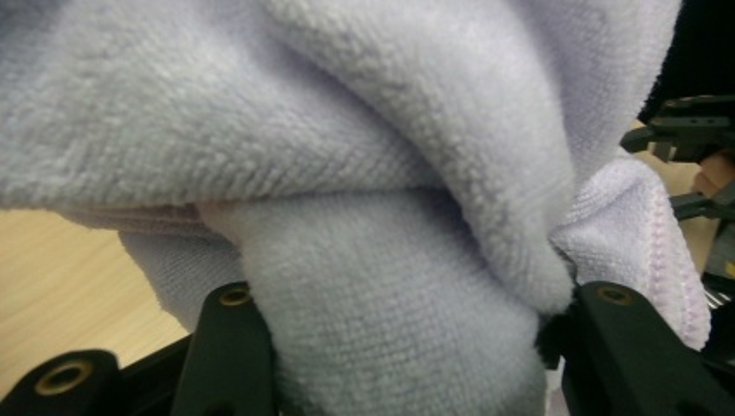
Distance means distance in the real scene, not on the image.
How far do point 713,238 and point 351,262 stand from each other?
484 mm

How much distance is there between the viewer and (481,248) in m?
0.066

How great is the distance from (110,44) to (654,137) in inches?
15.58

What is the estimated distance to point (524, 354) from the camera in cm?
6.9

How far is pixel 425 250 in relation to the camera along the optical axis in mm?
65

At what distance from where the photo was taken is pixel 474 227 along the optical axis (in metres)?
0.063

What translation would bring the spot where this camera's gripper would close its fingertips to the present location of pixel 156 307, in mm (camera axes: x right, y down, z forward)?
(-145, 56, 126)

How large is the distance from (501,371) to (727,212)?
0.369m

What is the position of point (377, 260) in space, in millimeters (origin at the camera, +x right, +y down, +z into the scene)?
(2, 9, 63)

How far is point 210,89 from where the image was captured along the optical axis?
55 millimetres

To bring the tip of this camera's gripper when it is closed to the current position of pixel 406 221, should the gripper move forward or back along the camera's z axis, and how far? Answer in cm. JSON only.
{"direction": "back", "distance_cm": 4.9}

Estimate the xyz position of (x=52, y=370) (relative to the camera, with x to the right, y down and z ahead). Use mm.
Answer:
(-49, 25, 58)

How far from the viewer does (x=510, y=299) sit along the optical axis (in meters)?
0.068

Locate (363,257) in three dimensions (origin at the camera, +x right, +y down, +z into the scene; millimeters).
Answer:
(-1, 8, 63)

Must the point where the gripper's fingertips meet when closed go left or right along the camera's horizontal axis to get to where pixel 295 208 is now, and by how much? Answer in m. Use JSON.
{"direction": "left", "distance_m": 0.022}

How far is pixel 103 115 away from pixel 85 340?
0.758 ft

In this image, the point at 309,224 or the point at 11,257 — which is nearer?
the point at 309,224

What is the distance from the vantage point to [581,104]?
0.067 meters

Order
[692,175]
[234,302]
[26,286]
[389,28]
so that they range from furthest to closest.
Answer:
[692,175] > [26,286] > [234,302] > [389,28]

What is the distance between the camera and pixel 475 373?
6.4 cm

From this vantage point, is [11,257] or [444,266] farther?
[11,257]

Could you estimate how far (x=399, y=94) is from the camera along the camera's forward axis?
0.054m

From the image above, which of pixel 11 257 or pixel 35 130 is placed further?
pixel 11 257

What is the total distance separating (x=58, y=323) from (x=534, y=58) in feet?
0.930

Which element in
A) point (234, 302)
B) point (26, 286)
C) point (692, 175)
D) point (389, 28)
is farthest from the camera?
point (692, 175)

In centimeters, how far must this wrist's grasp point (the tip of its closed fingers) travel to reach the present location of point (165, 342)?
19.4
